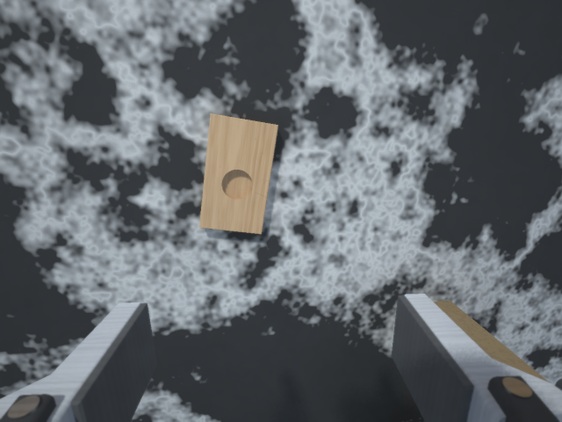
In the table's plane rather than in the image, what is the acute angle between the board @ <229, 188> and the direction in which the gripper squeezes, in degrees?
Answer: around 80°
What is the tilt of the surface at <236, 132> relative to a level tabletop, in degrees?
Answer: around 0°
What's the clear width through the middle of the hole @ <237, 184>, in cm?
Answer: around 2.4 centimetres
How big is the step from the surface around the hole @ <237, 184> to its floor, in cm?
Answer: around 0.7 centimetres
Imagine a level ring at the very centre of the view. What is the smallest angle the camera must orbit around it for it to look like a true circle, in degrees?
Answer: around 18°
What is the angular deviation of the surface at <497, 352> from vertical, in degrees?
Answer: around 0°
